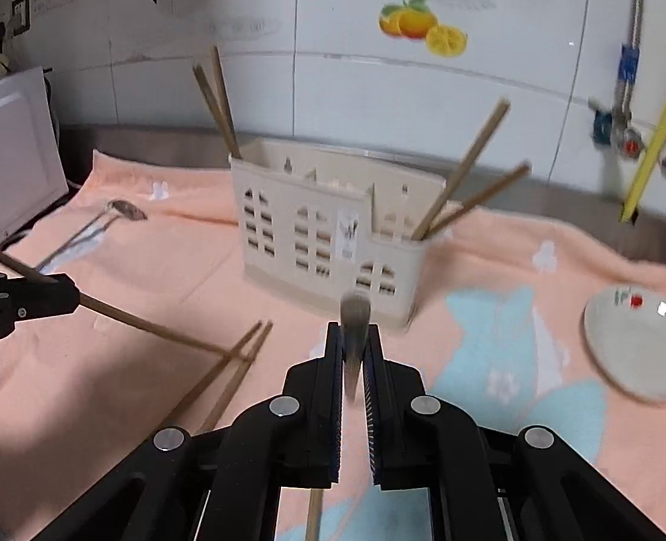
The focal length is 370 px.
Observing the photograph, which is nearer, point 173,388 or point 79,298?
point 79,298

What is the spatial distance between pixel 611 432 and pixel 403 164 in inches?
14.54

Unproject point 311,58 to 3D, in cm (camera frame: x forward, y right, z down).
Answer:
(38.6, -2.8, -24.9)

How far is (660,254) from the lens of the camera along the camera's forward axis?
361 mm

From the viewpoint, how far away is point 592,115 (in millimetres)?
323

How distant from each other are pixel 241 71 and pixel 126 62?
216 millimetres

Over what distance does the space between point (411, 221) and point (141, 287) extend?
30.5 cm

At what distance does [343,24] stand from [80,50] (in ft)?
1.551

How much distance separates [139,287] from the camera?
0.385 m

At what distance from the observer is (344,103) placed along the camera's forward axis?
0.411 metres

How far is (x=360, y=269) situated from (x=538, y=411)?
211 mm

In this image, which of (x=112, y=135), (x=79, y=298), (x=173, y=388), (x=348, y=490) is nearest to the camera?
(x=79, y=298)

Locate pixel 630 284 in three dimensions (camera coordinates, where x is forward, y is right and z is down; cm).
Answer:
(36.0, 37.8, 2.7)

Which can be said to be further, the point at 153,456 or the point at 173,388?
the point at 173,388

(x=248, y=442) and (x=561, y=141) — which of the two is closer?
(x=248, y=442)

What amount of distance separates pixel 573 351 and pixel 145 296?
472 mm

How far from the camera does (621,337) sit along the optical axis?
33.0 centimetres

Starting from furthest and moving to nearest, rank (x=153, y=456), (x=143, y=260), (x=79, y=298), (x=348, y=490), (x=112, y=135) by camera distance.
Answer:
(x=112, y=135)
(x=143, y=260)
(x=348, y=490)
(x=79, y=298)
(x=153, y=456)

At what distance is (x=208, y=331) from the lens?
0.349 m

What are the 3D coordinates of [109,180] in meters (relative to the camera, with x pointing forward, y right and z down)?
(0.538, -0.384, -0.146)

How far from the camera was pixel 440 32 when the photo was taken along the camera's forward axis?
0.328 meters

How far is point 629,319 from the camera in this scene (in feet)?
1.128

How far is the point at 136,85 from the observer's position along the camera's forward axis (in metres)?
0.465
